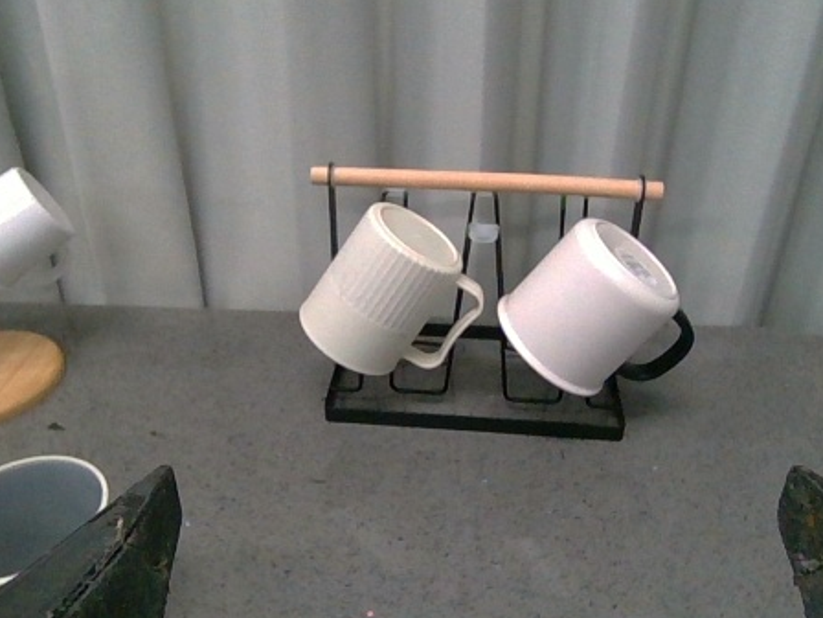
**Question:** How far off are the gripper fingertips from the cup @ (394, 271)?
**Answer:** Close to 14.9 inches.

